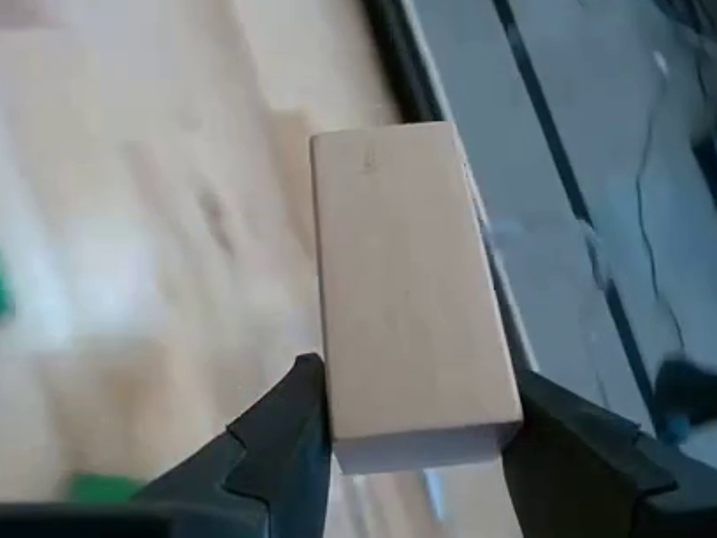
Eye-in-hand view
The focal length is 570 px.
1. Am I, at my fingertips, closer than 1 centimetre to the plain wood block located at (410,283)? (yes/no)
No
